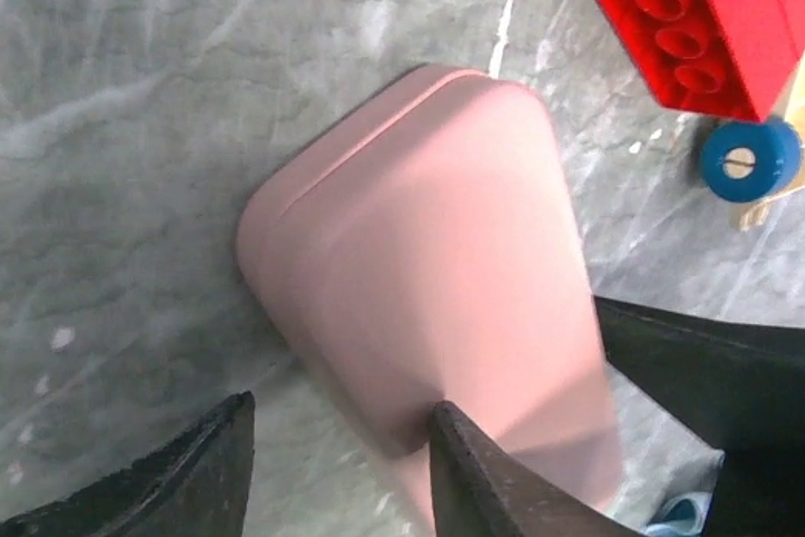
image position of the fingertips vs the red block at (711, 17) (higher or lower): Lower.
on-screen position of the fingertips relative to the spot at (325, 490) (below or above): Above.
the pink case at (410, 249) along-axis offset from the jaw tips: 0.4 in.
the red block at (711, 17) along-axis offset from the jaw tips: 3.1 in.
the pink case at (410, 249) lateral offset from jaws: 0.6 in right.
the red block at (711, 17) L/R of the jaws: Right.
